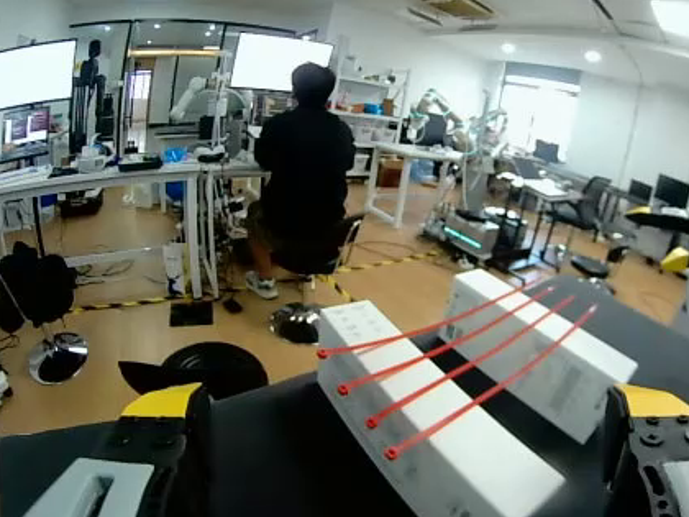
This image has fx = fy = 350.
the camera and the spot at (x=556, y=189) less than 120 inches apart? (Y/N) Y
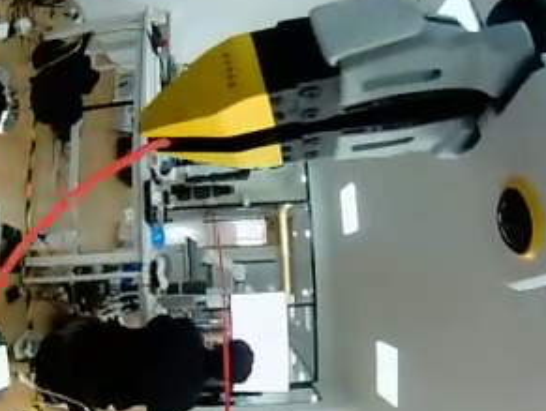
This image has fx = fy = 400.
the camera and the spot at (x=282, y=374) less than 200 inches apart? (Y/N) Y
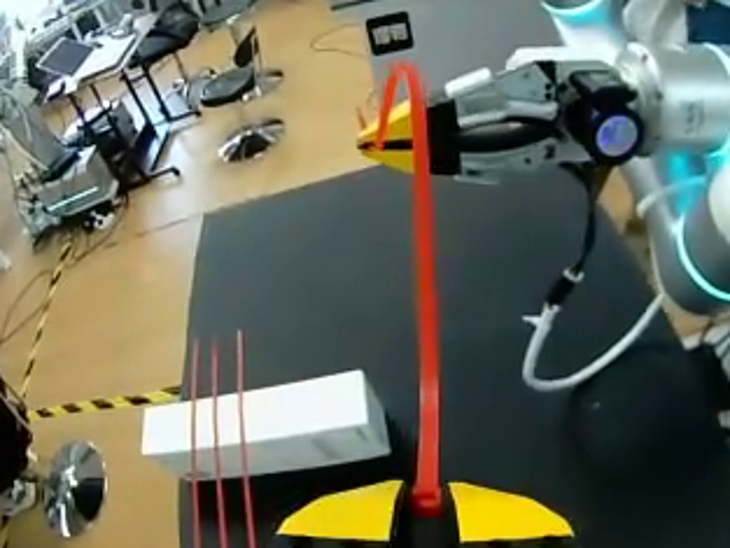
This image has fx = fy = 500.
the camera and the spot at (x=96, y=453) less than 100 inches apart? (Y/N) Y
